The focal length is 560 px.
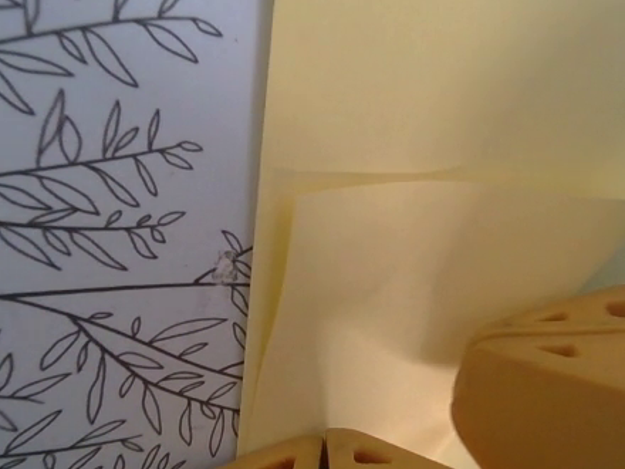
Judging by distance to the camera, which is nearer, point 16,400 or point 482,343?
point 16,400

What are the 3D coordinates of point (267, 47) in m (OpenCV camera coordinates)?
(-0.005, -0.022, 0.065)

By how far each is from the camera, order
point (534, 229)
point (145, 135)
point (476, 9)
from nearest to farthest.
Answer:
point (145, 135), point (476, 9), point (534, 229)

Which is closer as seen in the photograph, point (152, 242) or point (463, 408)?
point (152, 242)

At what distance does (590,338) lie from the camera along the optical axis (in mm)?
83

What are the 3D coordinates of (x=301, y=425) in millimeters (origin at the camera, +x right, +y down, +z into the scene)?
(-2, 30, 88)

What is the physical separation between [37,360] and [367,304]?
0.154 feet

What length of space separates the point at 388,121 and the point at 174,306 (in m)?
0.04

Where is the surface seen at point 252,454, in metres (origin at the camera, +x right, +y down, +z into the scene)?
(-0.009, 0.032, 0.082)

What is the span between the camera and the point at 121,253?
0.206 feet

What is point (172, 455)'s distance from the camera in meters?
0.08

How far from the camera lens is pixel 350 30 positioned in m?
0.07

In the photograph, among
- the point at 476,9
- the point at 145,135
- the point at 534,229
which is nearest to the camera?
the point at 145,135

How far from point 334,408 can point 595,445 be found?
0.04 meters

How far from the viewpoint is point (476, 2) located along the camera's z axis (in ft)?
0.27

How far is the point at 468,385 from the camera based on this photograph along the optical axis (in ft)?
0.29

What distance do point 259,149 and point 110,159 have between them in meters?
0.02

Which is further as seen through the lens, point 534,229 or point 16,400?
point 534,229

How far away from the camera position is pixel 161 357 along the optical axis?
0.07m

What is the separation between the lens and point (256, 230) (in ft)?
0.24

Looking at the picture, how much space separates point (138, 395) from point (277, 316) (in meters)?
0.02

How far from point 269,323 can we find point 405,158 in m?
0.03

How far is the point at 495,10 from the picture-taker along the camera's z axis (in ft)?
0.27
